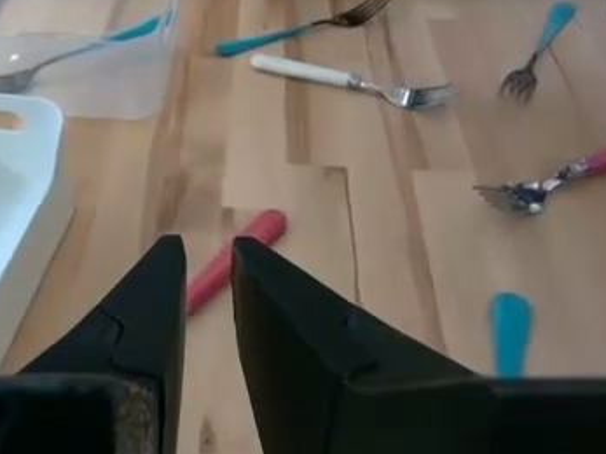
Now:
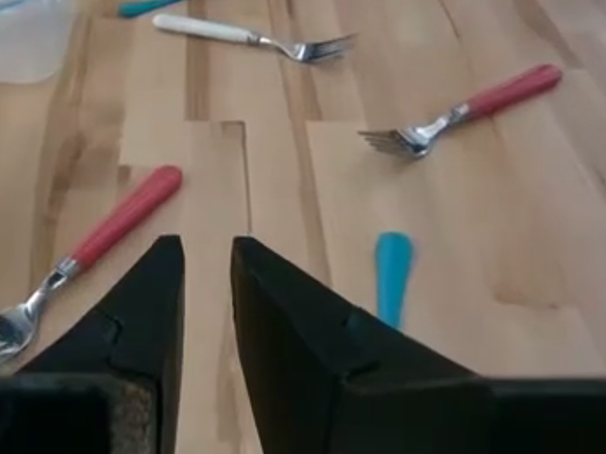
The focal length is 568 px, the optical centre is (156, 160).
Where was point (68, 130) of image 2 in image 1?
[171, 168]
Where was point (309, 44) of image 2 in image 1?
[412, 90]
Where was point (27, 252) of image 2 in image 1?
hidden
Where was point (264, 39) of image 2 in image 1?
[365, 83]
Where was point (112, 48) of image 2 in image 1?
[211, 87]
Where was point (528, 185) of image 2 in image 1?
out of view
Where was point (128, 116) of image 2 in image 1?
[229, 157]
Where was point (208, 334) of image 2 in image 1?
hidden
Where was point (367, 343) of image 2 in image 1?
on the gripper
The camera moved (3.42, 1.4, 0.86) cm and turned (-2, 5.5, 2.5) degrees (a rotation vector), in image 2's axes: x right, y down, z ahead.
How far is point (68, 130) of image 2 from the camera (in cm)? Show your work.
Match in image 1: (171, 168)
Lens distortion: small
Corrected for the turn = (171, 168) rotated by (2, -5.5, -2.5) degrees = (116, 149)
Parallax in x = 116 - 68 = 48 px
Pixels from centre = 116 - 156 = -40 px
Depth = (focal length · move right - pixels from centre · move ahead) / parallax = (568 · 3.42 - (-40) · 0.86) / 48 = (1942.56 - (-34.4)) / 48 = 1976.96 / 48 = 41.2 cm
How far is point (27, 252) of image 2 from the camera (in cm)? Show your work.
Match in image 1: hidden, so can't triangulate
Depth ≈ 34.4 cm
